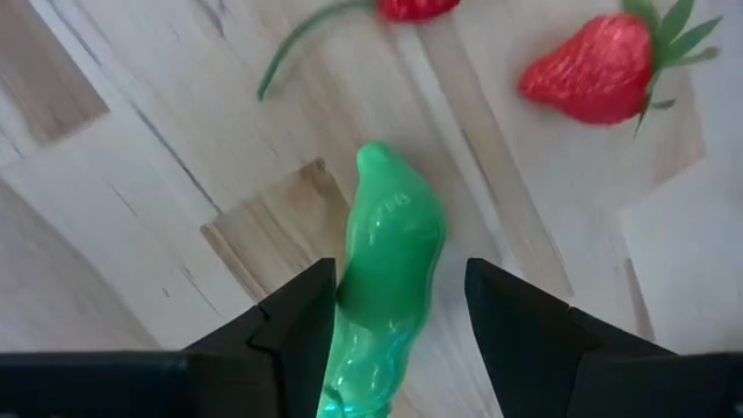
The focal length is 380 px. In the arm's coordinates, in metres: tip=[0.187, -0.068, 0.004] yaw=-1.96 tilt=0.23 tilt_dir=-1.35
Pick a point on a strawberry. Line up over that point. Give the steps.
Strawberry: at (598, 70)
Spot straight below the gripper: (409, 278)
Error right in the picture ≈ 0.055 m
Error up in the picture ≈ 0.058 m
Picture right, in the arm's axes = (cos(yaw), sin(yaw)) = (cos(-1.96), sin(-1.96)) = (-0.379, -0.925)
Picture up, in the arm's axes = (-sin(yaw), cos(yaw)) = (0.925, -0.379)
Move = error right · picture right + error up · picture up = 0.055 · (-0.379, -0.925) + 0.058 · (0.925, -0.379) = (0.033, -0.073) m
Target = tip + move = (0.187, -0.068) + (0.033, -0.073) = (0.220, -0.141) m
Length of the move = √(0.033² + (-0.073)²) = 0.080 m
Lined up to begin with (within 0.02 m)? 0.080 ≥ 0.02, so no
